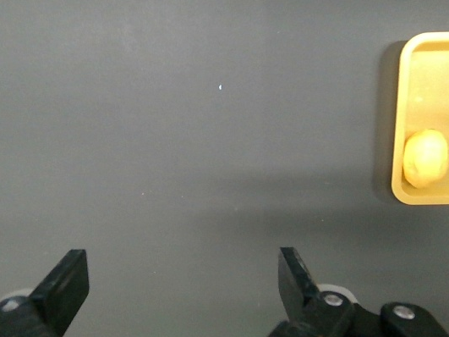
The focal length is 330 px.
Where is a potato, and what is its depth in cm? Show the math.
Position in the image: (425, 157)
Edge pixels: (425, 129), (425, 186)
Span in pixels = 186 - 129 = 57 px
Real span ≈ 8.6 cm
Distance from the camera = focal length × real span / span in pixels = 330 × 8.6 / 57 = 49.8 cm
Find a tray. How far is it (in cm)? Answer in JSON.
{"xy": [440, 74], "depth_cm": 50.7}
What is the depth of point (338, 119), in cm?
52.4
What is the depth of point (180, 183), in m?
0.55
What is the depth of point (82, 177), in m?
0.55
